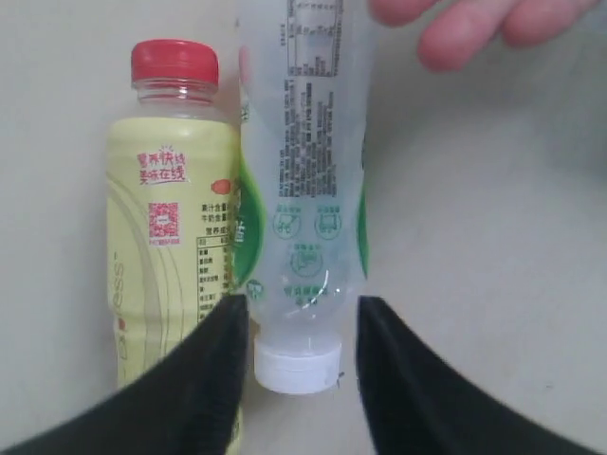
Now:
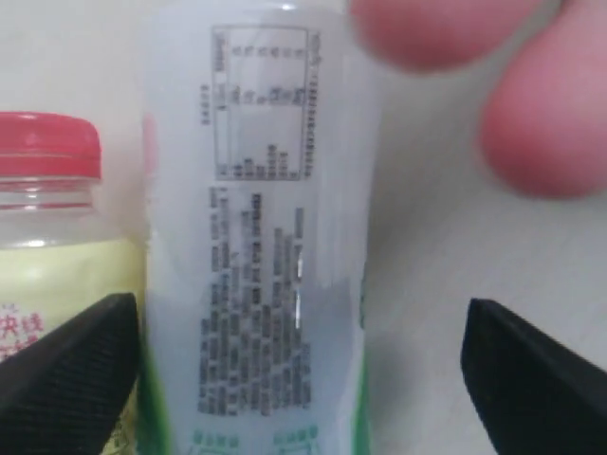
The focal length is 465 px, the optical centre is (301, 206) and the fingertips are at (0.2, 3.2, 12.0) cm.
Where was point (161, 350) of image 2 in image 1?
[258, 168]
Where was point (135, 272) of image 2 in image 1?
[233, 143]
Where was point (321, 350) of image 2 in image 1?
[341, 169]
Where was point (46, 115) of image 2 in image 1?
[191, 42]
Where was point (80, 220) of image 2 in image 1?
[206, 108]
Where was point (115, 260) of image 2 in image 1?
[223, 132]
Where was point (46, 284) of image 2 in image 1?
[189, 138]
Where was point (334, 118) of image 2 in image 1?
[350, 44]
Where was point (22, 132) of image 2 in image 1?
[178, 52]
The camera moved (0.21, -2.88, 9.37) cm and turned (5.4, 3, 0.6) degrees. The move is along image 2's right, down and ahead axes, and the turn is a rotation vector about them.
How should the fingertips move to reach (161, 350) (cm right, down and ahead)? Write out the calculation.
Match in image 1: (258, 168)
Lens distortion: small
With the camera's turn undone = (258, 168) rotated by (-5.4, -3, -0.6) degrees = (233, 212)
Disparity in y = 212 - 350 = -138 px
Pixels from centre = 212 - 206 = 6 px
Depth = (focal length × move down - pixels from centre × move ahead) / disparity = (465 × (-2.88) - 6 × 9.37) / (-138) = (-1339.2 - 56.22) / (-138) = -1395.42 / (-138) = 10.1 cm
Right of the camera = (x - centre x) × depth / focal length = (161 - 301) × 10.1 / 465 = -3.0 cm
Down from the camera = (y - centre y) × depth / focal length = (350 - 206) × 10.1 / 465 = 3.1 cm
Offset = (right, down, depth) - fingertips = (-3.0, 3.1, 10.1) - (0.2, 3.2, 12.0) = (-3.2, -0.1, -1.9) cm
Between the fingers? maybe
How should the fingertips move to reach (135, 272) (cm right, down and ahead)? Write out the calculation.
Match in image 1: (233, 143)
Lens distortion: small
With the camera's turn undone = (233, 143) rotated by (-5.4, -3, -0.6) degrees = (208, 188)
Disparity in y = 188 - 272 = -84 px
Pixels from centre = 188 - 206 = -18 px
Depth = (focal length × move down - pixels from centre × move ahead) / disparity = (465 × (-2.88) - (-18) × 9.37) / (-84) = (-1339.2 - (-168.66)) / (-84) = -1170.54 / (-84) = 13.9 cm
Right of the camera = (x - centre x) × depth / focal length = (135 - 301) × 13.9 / 465 = -5.0 cm
Down from the camera = (y - centre y) × depth / focal length = (272 - 206) × 13.9 / 465 = 2.0 cm
Offset = (right, down, depth) - fingertips = (-5.0, 2.0, 13.9) - (0.2, 3.2, 12.0) = (-5.2, -1.2, 1.9) cm
Between the fingers? no
